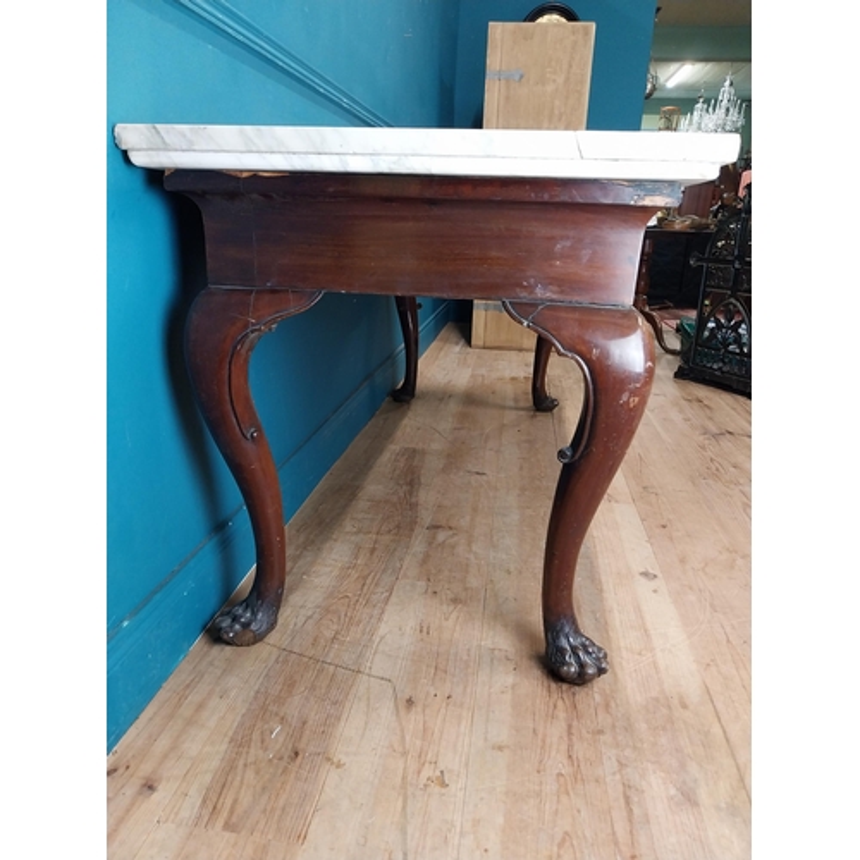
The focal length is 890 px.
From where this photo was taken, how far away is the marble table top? ~1.06 m
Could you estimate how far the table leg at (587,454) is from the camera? ~1.24 m
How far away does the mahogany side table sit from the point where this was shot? ~1.18 m
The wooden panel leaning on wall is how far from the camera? ~3.62 m
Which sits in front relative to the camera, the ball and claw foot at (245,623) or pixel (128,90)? pixel (128,90)
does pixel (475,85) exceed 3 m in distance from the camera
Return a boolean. true
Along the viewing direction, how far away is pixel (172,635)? ~1.33 m
